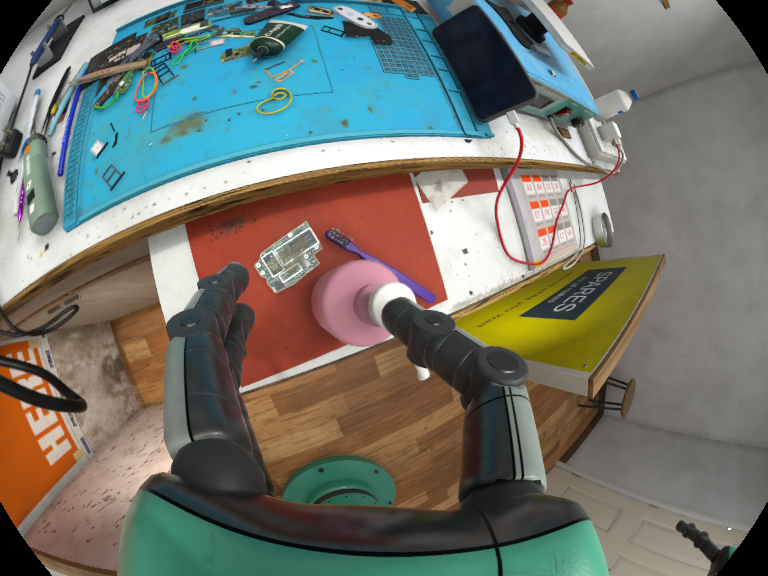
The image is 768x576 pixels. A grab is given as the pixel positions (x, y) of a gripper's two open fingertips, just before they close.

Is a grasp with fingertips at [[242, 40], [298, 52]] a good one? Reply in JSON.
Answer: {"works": true}

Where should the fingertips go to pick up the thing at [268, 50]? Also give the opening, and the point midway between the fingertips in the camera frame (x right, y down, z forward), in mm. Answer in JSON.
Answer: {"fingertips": [[248, 37], [299, 47]], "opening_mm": 60, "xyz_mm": [-111, -247, 167]}

